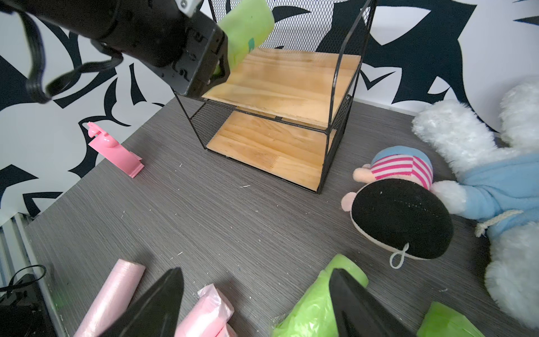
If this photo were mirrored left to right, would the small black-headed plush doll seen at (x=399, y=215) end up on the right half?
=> no
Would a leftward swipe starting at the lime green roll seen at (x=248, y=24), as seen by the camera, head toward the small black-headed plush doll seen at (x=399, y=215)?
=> no
